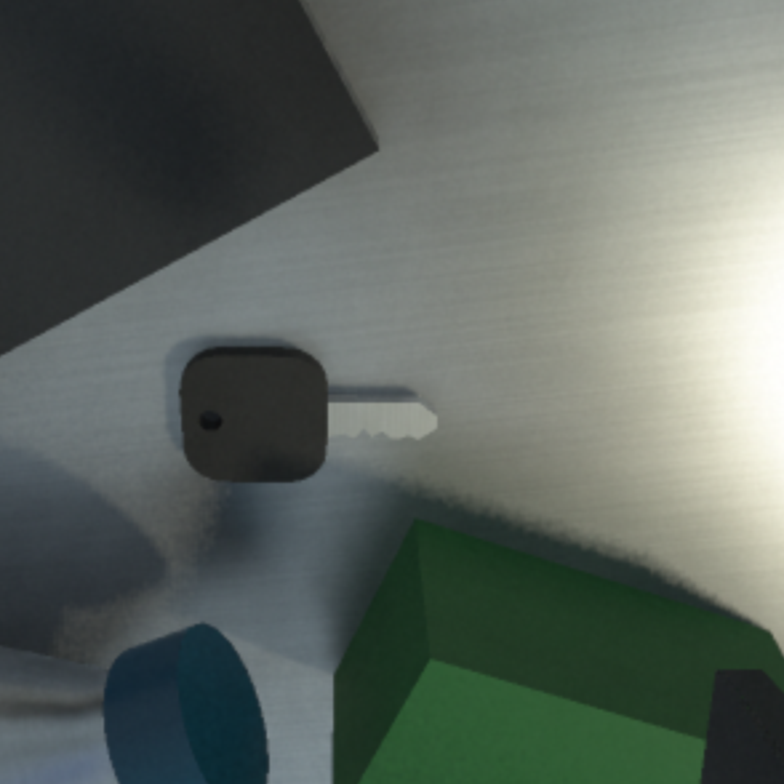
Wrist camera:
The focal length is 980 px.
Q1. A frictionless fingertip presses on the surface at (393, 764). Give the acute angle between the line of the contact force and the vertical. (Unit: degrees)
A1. 0

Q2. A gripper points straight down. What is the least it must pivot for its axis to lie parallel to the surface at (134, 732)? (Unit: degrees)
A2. 40

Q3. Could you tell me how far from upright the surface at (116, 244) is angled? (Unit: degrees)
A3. 90

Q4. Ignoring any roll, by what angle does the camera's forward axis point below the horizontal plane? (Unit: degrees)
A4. 61

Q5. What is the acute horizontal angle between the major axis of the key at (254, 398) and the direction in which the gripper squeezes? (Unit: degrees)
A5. 0

